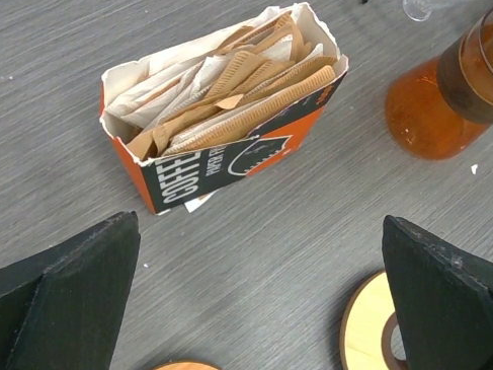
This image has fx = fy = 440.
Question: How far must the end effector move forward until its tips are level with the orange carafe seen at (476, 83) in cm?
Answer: about 15.9 cm

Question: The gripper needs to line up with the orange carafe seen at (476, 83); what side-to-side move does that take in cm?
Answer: 14.9 cm right

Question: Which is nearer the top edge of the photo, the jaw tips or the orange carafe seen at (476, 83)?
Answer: the orange carafe seen at (476, 83)

